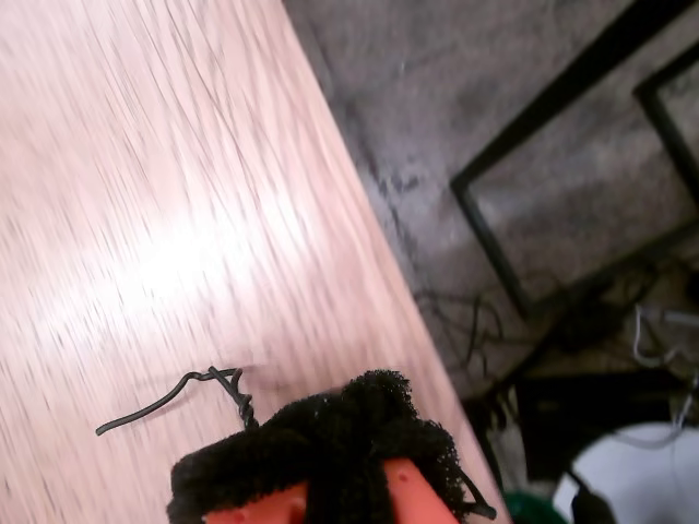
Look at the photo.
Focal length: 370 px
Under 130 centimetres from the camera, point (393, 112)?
Yep.
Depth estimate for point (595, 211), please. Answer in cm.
68.0
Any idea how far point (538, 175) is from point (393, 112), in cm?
28.9
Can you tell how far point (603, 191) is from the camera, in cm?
68.0
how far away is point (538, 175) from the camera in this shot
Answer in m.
0.680
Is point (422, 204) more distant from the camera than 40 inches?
Nope.
